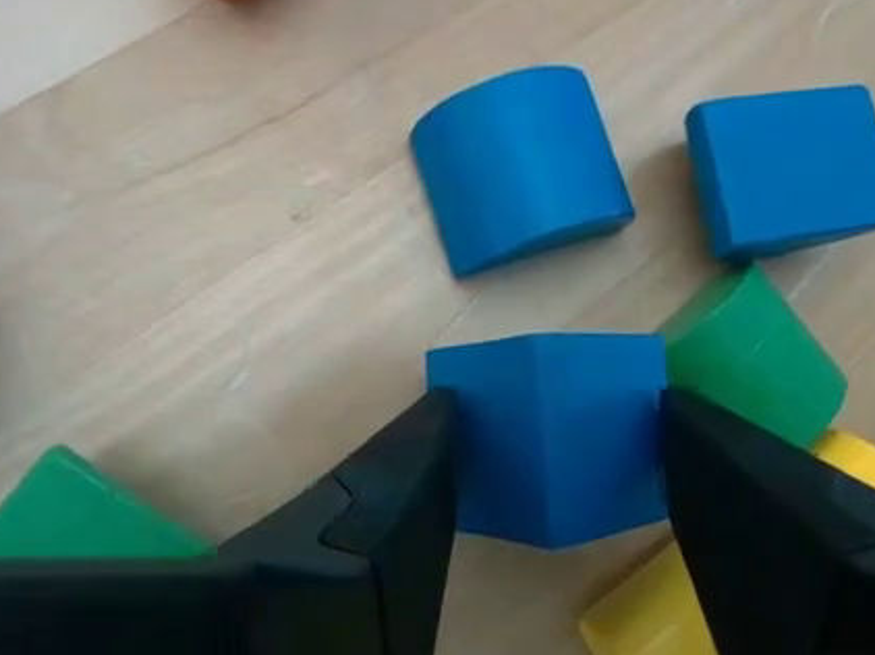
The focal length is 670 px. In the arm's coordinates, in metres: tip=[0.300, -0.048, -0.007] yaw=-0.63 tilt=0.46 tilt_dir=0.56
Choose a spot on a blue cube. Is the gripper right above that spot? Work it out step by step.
Blue cube: at (544, 434)
Spot straight below the gripper: (550, 422)
Error right in the image ≈ -0.005 m
Error up in the image ≈ 0.000 m
Image right, in the arm's axes = (cos(yaw), sin(yaw)) = (cos(-0.63), sin(-0.63)) = (0.808, -0.589)
Image up, in the arm's axes = (-sin(yaw), cos(yaw)) = (0.589, 0.808)
Move = error right × image right + error up × image up = -0.005 × (0.808, -0.589) + 0.000 × (0.589, 0.808) = (-0.004, 0.003) m
Target = tip + move = (0.300, -0.048) + (-0.004, 0.003) = (0.296, -0.045) m
Distance to move = √((-0.004)² + 0.003²) = 0.005 m
Lined up (within 0.02 m)? 0.005 < 0.02, so yes
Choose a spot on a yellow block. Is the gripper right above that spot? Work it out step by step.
Yellow block: at (652, 620)
Spot straight below the gripper: (550, 422)
Error right in the image ≈ 0.018 m
Error up in the image ≈ -0.033 m
Image right, in the arm's axes = (cos(yaw), sin(yaw)) = (cos(-0.63), sin(-0.63)) = (0.808, -0.589)
Image up, in the arm's axes = (-sin(yaw), cos(yaw)) = (0.589, 0.808)
Move = error right × image right + error up × image up = 0.018 × (0.808, -0.589) + (-0.033) × (0.589, 0.808) = (-0.005, -0.037) m
Target = tip + move = (0.300, -0.048) + (-0.005, -0.037) = (0.295, -0.085) m
Distance to move = √((-0.005)² + (-0.037)²) = 0.037 m
Lined up (within 0.02 m)? 0.037 ≥ 0.02, so no
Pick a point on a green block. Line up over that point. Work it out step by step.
Green block: at (757, 357)
Spot straight below the gripper: (550, 422)
Error right in the image ≈ 0.037 m
Error up in the image ≈ 0.010 m
Image right, in the arm's axes = (cos(yaw), sin(yaw)) = (cos(-0.63), sin(-0.63)) = (0.808, -0.589)
Image up, in the arm's axes = (-sin(yaw), cos(yaw)) = (0.589, 0.808)
Move = error right × image right + error up × image up = 0.037 × (0.808, -0.589) + 0.010 × (0.589, 0.808) = (0.036, -0.014) m
Target = tip + move = (0.300, -0.048) + (0.036, -0.014) = (0.336, -0.062) m
Distance to move = √(0.036² + (-0.014)²) = 0.039 m
Lined up before moving (within 0.02 m)? 0.039 ≥ 0.02, so no
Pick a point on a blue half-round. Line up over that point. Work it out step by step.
Blue half-round: at (521, 162)
Spot straight below the gripper: (550, 422)
Error right in the image ≈ -0.005 m
Error up in the image ≈ 0.042 m
Image right, in the arm's axes = (cos(yaw), sin(yaw)) = (cos(-0.63), sin(-0.63)) = (0.808, -0.589)
Image up, in the arm's axes = (-sin(yaw), cos(yaw)) = (0.589, 0.808)
Move = error right × image right + error up × image up = -0.005 × (0.808, -0.589) + 0.042 × (0.589, 0.808) = (0.021, 0.037) m
Target = tip + move = (0.300, -0.048) + (0.021, 0.037) = (0.321, -0.011) m
Distance to move = √(0.021² + 0.037²) = 0.043 m
Lined up before moving (within 0.02 m)? 0.043 ≥ 0.02, so no
